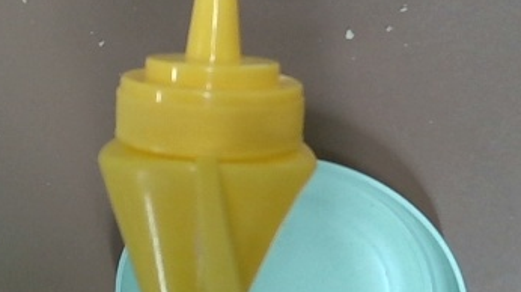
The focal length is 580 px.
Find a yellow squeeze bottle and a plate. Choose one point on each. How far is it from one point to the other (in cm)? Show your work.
Yellow squeeze bottle: at (220, 106), depth ≈ 12.2 cm
Plate: at (357, 283), depth ≈ 33.8 cm
Difference across the image ≈ 12.4 cm
Depth difference = 33.8 - 12.2 = 21.6 cm
Straight-line distance = √(difference across the image² + depth difference²) = √(12.4² + 21.6²) = 24.9 cm
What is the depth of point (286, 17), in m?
0.302
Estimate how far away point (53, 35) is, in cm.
32.4
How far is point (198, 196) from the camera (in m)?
0.116
